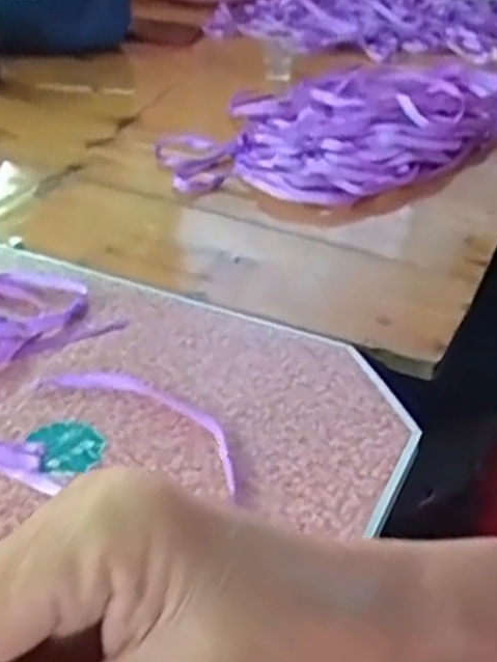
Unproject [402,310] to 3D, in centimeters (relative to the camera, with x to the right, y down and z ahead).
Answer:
(11.1, -1.4, 60.1)

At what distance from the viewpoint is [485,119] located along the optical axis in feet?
3.048

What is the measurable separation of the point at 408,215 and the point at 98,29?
1.832ft

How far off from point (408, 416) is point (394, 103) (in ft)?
1.523

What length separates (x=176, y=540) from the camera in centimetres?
17.6

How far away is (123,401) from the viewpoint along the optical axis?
509mm

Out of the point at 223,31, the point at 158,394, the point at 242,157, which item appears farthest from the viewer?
the point at 223,31

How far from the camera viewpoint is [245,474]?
1.506 ft

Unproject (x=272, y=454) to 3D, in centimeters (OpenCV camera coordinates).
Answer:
(1.4, 7.2, 47.4)

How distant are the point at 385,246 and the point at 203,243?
152 mm

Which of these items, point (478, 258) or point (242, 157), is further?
point (242, 157)

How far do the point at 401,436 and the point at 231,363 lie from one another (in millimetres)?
123

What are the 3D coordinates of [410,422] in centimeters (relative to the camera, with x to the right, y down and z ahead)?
(9.8, 5.6, 49.7)

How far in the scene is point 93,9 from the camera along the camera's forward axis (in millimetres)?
1066

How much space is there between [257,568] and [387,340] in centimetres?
40.7

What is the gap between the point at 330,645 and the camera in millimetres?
183

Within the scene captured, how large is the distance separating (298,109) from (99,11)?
34.1 cm

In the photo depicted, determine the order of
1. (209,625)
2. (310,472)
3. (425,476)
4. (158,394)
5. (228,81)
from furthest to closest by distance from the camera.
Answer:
1. (425,476)
2. (228,81)
3. (158,394)
4. (310,472)
5. (209,625)

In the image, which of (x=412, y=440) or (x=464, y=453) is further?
(x=464, y=453)

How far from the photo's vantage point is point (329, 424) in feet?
1.631

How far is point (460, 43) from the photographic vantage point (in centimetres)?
122.1

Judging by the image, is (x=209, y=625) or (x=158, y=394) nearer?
(x=209, y=625)

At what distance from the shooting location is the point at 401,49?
1197 millimetres
